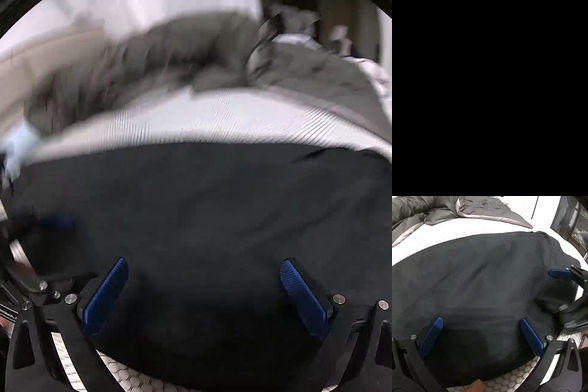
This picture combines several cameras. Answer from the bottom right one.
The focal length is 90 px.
I'd like the distance from the camera to the white textured mattress at (457, 233). Use cm. Number only.
Answer:
28.4
Camera distance of the bed at (448, 233)? Use cm. Number only.
Answer:
28.1
Seen from the camera, which is farther off, point (471, 365) or point (503, 319)?
Answer:
point (503, 319)
Estimate how far from the lens point (506, 326) is. Use cm. Number only.
Answer:
11.8
At what distance from the camera does point (476, 286) appear? Use cm. Number only.
Answer:
13.4
